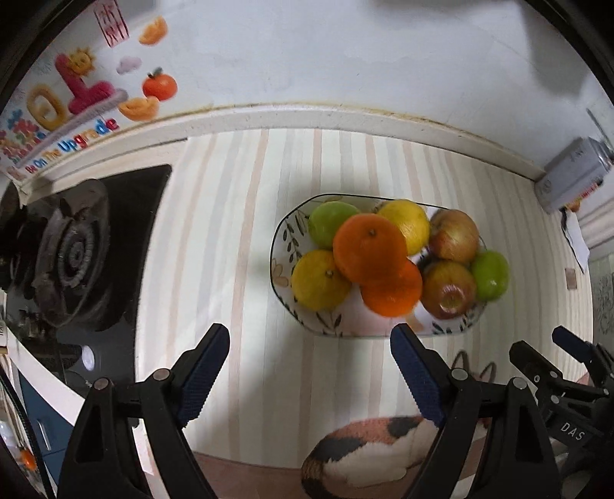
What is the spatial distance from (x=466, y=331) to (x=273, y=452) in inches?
11.30

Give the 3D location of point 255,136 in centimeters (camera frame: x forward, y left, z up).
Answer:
(32.4, 8.3, 19.4)

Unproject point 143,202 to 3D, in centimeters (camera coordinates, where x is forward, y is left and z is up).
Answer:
(29.0, 25.5, 9.1)

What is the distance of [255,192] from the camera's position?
0.297 meters

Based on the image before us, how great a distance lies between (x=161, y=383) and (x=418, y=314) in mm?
256

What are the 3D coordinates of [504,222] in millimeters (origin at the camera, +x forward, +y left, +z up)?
(298, -336, 66)

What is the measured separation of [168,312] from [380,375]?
266 mm

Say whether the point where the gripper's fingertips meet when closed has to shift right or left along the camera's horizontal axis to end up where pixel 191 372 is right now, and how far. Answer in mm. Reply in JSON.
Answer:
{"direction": "left", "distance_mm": 43}

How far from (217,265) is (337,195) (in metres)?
0.166

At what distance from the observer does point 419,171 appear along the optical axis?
0.314 metres

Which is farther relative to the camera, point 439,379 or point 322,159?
point 322,159

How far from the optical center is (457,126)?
290 mm

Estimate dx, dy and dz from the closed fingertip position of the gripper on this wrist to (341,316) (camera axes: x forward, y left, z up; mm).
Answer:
(113, -35, -24)

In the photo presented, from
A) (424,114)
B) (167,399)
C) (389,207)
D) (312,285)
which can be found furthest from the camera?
(424,114)

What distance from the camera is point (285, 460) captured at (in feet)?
0.675

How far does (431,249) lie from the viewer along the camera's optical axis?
248mm

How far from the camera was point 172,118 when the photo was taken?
0.290 meters

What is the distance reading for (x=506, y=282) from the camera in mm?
200

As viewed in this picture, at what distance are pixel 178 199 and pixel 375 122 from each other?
1.031ft

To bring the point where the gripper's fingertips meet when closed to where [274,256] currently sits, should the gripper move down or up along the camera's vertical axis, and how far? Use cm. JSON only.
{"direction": "up", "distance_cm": 4.0}

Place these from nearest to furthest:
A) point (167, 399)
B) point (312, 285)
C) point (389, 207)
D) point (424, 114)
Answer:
1. point (167, 399)
2. point (312, 285)
3. point (389, 207)
4. point (424, 114)

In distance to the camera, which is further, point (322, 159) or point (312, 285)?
point (322, 159)

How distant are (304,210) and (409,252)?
12.4 cm

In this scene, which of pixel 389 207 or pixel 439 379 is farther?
pixel 389 207

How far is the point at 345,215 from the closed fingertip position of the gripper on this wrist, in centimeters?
13.0

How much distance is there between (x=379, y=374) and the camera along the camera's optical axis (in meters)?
0.238

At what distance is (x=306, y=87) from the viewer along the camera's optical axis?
263 mm
